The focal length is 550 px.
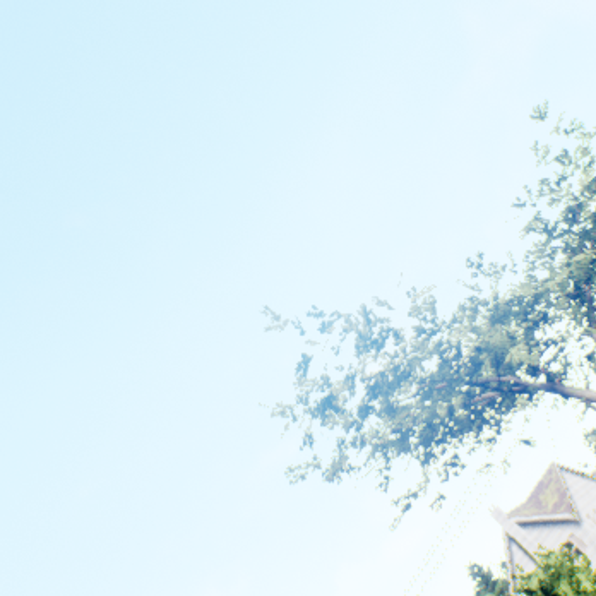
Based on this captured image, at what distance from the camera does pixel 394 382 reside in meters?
17.1

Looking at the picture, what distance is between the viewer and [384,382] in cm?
1626

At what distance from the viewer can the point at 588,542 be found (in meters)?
47.4

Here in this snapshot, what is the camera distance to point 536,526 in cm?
5057

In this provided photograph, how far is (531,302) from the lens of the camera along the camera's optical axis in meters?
18.3

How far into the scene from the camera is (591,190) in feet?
59.6

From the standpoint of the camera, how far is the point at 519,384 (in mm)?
18650

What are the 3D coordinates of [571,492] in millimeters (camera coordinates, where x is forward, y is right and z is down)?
(51366, 26170, 18169)

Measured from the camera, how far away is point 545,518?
49996mm

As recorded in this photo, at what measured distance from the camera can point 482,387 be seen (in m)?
18.5
